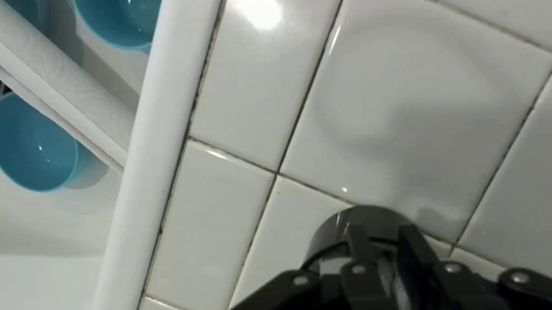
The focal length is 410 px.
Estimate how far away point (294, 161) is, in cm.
23.4
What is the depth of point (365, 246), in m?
0.146
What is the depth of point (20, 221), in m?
0.482
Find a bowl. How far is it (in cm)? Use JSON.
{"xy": [40, 157], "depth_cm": 44.5}
